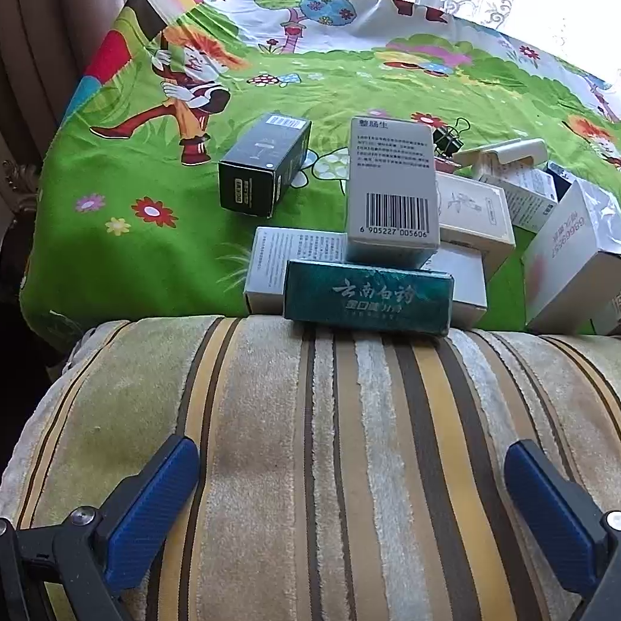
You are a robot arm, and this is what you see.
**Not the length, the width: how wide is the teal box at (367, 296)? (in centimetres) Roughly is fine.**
About 3 centimetres.

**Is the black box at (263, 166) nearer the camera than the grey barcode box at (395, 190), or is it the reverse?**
The grey barcode box.

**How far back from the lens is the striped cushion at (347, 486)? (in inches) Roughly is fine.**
About 4 inches.

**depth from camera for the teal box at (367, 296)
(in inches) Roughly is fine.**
About 6 inches.

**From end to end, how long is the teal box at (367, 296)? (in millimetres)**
About 71 millimetres.

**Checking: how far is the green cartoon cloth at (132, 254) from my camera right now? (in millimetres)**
About 201 millimetres.

